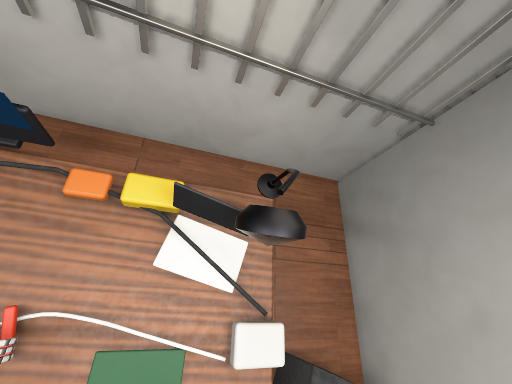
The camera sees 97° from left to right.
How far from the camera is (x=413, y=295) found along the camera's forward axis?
1.695 m

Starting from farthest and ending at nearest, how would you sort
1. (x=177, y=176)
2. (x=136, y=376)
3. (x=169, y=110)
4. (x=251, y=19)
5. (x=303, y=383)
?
(x=177, y=176)
(x=169, y=110)
(x=303, y=383)
(x=251, y=19)
(x=136, y=376)

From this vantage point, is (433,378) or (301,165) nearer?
(433,378)

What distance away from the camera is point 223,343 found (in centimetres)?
106.1

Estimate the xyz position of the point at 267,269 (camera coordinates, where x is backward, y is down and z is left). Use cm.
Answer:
(-127.0, 43.8, -6.5)

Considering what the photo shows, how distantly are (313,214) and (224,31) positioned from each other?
6.109ft

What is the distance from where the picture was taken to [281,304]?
1.989 metres

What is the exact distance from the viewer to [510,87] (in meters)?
1.366

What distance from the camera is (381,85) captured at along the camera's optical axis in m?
1.550

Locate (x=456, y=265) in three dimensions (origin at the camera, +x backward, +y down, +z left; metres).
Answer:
(-1.470, 0.480, -1.310)

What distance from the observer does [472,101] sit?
1547 mm

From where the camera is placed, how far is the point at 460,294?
1.423 meters

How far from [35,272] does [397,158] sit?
2.539m

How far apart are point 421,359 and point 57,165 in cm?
254.6

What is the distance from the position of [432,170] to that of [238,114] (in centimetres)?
157.2

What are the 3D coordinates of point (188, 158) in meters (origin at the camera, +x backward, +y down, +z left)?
(-2.240, -0.334, 0.672)

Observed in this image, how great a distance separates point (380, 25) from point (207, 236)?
1.471m

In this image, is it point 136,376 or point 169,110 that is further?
point 169,110

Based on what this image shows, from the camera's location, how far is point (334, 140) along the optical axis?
6.895ft

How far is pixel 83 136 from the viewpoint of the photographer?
198.1cm

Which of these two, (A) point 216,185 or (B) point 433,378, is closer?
(B) point 433,378

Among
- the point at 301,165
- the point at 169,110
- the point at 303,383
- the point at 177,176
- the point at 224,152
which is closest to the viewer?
the point at 303,383

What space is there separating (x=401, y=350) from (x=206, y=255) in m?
1.711
